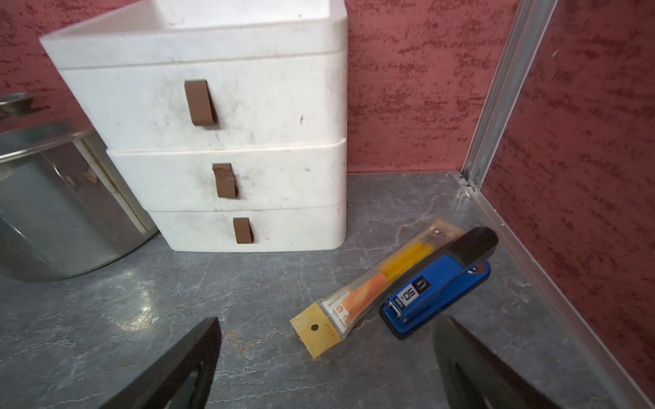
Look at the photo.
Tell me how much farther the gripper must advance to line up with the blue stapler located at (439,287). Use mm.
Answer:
111
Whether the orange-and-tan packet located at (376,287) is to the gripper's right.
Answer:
Yes.
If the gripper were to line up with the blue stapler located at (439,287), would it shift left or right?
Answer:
right
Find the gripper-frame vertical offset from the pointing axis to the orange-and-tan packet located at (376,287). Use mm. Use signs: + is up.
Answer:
-113
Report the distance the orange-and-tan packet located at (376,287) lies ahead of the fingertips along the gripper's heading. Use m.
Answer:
0.133
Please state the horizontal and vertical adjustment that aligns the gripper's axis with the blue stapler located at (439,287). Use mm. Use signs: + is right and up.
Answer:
[116, -90]
